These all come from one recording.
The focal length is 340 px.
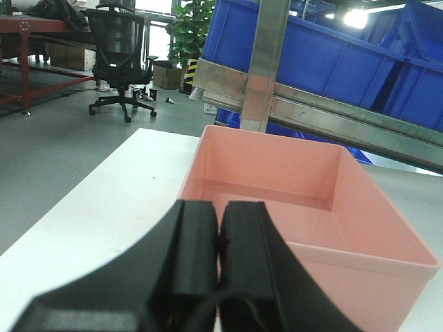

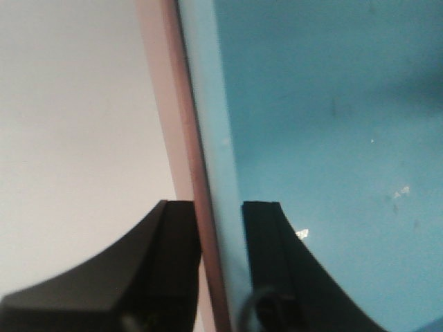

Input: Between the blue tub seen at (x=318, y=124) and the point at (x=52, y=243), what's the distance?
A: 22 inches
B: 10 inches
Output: B: 10 inches
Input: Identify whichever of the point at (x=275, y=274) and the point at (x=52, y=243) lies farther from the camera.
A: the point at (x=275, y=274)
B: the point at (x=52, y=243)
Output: B: the point at (x=52, y=243)
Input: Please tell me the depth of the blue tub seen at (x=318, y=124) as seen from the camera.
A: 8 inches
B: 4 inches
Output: A: 8 inches
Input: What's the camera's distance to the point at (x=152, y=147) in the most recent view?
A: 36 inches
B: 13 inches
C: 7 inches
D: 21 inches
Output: B: 13 inches
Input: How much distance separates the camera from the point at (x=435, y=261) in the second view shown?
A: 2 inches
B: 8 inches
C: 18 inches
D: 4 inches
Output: B: 8 inches
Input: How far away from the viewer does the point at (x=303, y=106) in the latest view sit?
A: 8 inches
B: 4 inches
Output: A: 8 inches
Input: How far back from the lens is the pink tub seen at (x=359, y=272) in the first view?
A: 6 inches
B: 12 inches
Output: B: 12 inches
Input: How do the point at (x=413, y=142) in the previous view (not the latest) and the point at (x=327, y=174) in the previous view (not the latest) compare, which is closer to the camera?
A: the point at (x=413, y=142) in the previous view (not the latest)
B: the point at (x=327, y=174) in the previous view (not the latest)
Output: B: the point at (x=327, y=174) in the previous view (not the latest)
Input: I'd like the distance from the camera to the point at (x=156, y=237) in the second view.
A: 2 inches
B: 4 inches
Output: B: 4 inches
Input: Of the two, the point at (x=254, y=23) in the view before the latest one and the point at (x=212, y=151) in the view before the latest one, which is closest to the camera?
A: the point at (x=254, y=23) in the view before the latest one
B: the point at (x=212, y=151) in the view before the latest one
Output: B: the point at (x=212, y=151) in the view before the latest one
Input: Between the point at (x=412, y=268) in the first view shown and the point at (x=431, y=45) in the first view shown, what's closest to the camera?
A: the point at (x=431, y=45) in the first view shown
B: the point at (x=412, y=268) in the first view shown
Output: B: the point at (x=412, y=268) in the first view shown
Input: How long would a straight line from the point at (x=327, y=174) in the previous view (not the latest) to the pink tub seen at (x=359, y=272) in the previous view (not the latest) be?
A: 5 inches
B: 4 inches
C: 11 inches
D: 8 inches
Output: C: 11 inches
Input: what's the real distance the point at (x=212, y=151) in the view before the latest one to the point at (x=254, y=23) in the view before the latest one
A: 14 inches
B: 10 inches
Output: A: 14 inches
